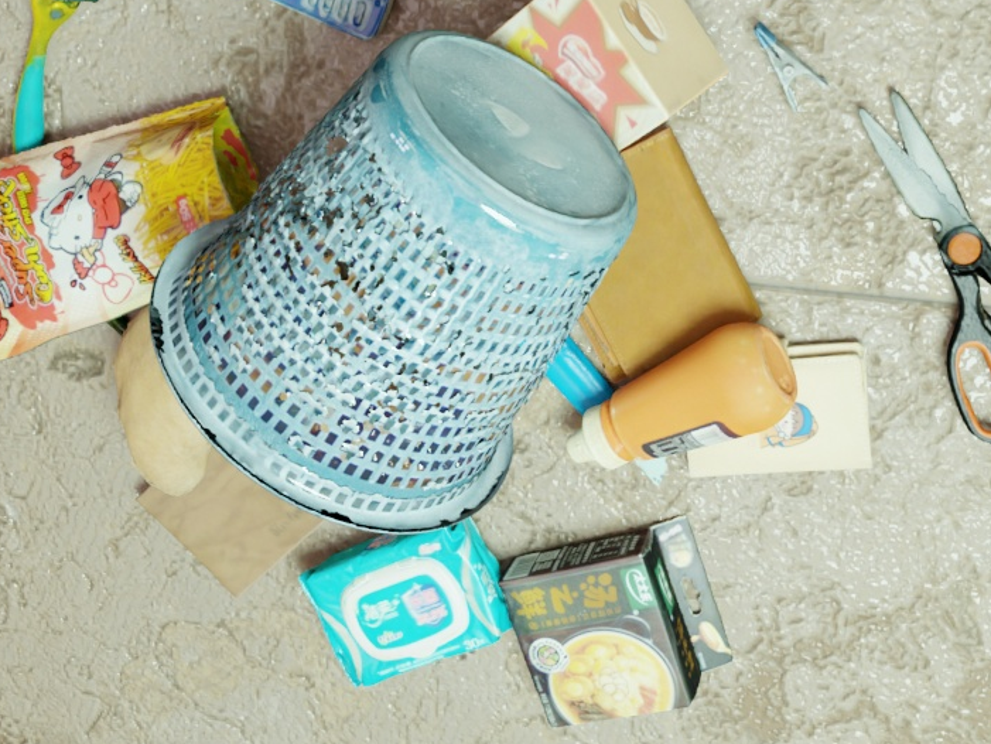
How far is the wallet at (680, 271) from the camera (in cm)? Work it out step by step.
Endpoints: (660, 128), (756, 321)
True size ≈ 13.2 cm
Apparent size = √((756 - 660)² + (321 - 128)²) = 216 px
Focal length ≈ 1300 px
Depth = focal length · true size / apparent size = 1300 · 13.2 / 216 = 79.4 cm
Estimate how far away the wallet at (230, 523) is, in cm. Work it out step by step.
Endpoints: (143, 489), (245, 589)
True size ≈ 9.8 cm
Apparent size = √((245 - 143)² + (589 - 489)²) = 143 px
Depth = focal length · true size / apparent size = 1300 · 9.8 / 143 = 89.1 cm
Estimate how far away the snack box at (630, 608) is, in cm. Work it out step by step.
Endpoints: (523, 657), (714, 597)
True size ≈ 13.2 cm
Apparent size = √((714 - 523)² + (657 - 597)²) = 200 px
Depth = focal length · true size / apparent size = 1300 · 13.2 / 200 = 85.8 cm
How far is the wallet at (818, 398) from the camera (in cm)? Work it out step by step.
Endpoints: (686, 455), (871, 455)
True size ≈ 11.6 cm
Apparent size = 871 - 686 = 185 px
Depth = focal length · true size / apparent size = 1300 · 11.6 / 185 = 81.5 cm
